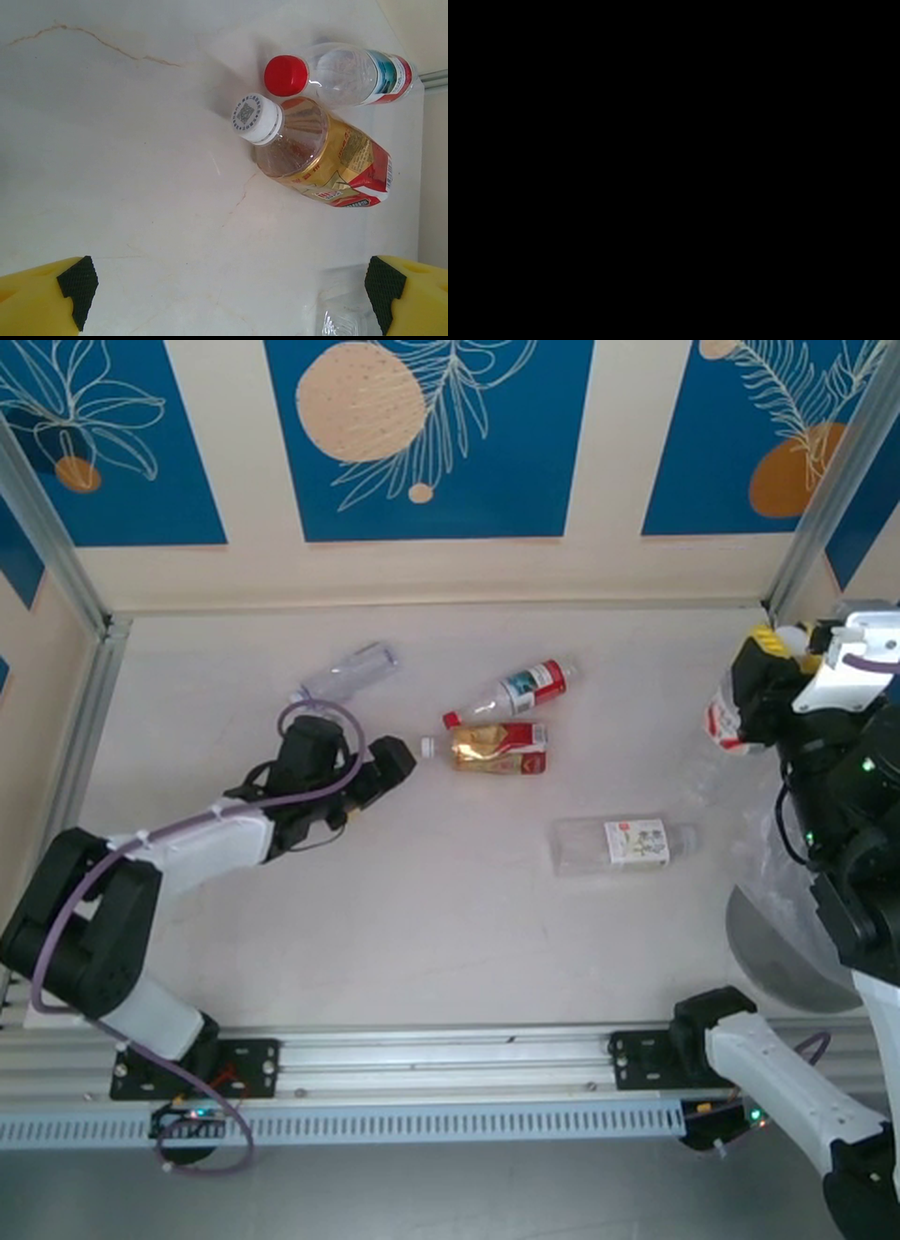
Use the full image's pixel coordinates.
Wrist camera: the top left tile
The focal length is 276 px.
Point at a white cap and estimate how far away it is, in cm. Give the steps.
Location: (257, 117)
Endpoints: (236, 107), (277, 131)
Apparent size = sqrt((277 - 236)^2 + (131 - 107)^2) = 48 px
Physical size ≈ 3.2 cm
Depth = focal length * physical size / apparent size = 276 * 3.2 / 48 = 18.4 cm
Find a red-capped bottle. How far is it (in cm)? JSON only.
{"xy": [346, 71], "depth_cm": 23.4}
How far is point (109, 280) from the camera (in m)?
0.148
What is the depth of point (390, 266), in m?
0.080
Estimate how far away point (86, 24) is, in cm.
14.2
